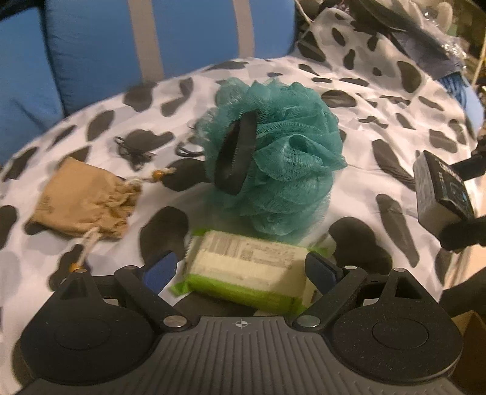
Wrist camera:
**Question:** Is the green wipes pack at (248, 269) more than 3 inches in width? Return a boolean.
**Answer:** false

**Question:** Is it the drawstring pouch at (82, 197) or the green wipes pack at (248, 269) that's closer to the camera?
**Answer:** the green wipes pack

